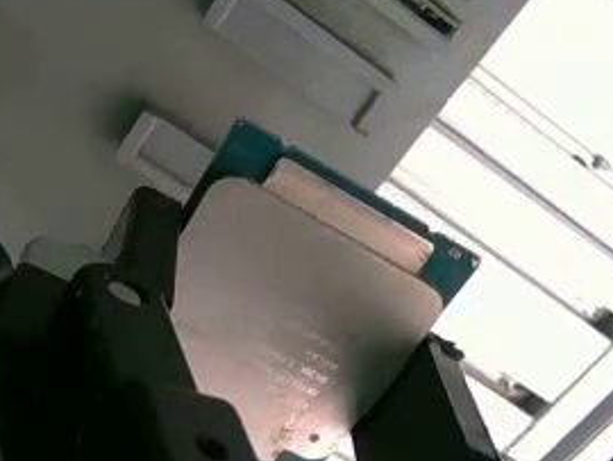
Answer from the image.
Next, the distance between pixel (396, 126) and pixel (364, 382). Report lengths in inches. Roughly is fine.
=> 6 inches.
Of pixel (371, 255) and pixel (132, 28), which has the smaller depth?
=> Pixel (371, 255).
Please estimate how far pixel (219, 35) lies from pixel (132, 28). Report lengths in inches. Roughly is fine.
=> 1 inch.
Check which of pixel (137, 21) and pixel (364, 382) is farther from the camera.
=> Pixel (137, 21).
